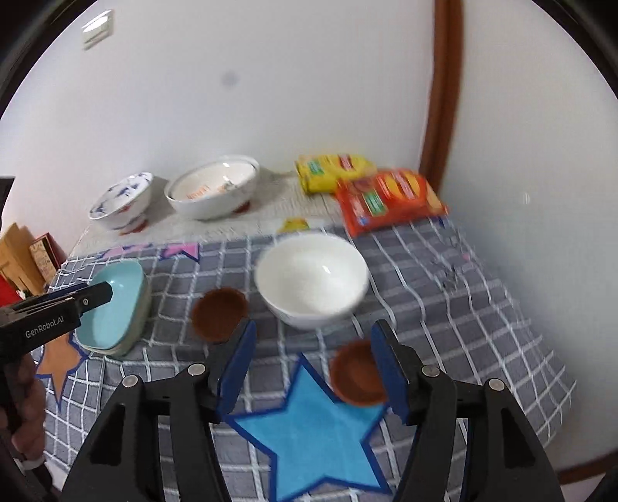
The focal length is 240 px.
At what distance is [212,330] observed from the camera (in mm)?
253

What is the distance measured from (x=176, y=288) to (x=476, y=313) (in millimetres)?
431

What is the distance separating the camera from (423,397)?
0.064m

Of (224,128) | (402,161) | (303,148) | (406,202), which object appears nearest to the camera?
(406,202)

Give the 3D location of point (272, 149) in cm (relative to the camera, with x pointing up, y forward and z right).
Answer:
(26.6, 50.7, -9.8)

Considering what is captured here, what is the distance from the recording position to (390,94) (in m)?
0.446

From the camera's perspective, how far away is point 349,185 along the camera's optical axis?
1.266 feet

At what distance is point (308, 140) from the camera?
509mm

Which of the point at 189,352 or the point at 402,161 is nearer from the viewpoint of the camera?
the point at 189,352

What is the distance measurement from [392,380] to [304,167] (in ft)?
1.501

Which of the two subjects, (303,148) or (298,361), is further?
(303,148)

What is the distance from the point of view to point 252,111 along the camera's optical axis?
17.13 inches

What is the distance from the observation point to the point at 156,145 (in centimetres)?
42.3

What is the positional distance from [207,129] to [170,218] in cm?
21.7

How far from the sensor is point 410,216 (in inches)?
14.83

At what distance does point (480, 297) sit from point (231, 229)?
1.345ft

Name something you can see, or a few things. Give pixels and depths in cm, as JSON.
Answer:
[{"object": "white bowl", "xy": [310, 277], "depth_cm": 30.0}, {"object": "teal square plate", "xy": [115, 309], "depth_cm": 26.2}, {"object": "smaller brown bowl", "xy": [357, 372], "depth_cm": 22.0}]

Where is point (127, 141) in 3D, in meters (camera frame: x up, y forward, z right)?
(0.297, 0.389, -0.455)
